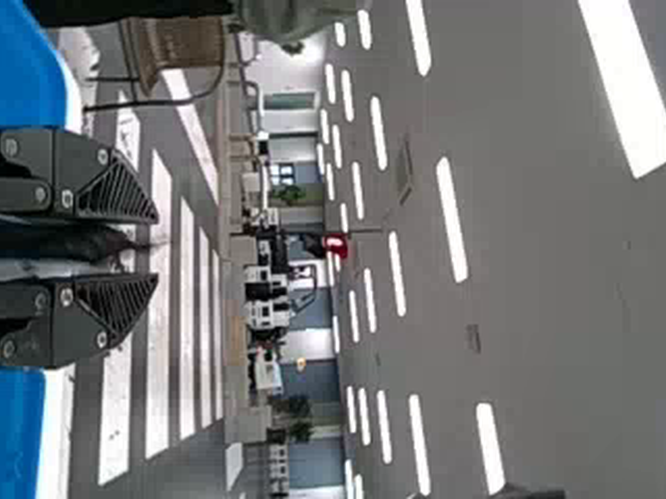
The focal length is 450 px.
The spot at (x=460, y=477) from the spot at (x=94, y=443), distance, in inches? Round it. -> Approx. 152 inches.
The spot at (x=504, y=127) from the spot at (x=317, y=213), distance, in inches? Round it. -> Approx. 315 inches.
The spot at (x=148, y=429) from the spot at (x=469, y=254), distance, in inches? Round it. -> Approx. 117 inches.
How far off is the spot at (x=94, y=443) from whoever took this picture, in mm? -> Approx. 2029 millimetres.
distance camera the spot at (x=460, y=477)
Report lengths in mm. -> Approx. 4701 millimetres.
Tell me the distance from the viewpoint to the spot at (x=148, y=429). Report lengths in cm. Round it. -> Approx. 282 centimetres.
